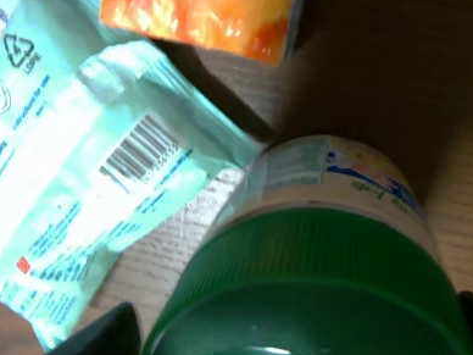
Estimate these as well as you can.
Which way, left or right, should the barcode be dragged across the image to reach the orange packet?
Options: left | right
right
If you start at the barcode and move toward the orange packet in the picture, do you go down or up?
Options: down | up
up
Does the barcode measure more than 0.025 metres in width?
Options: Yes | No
No
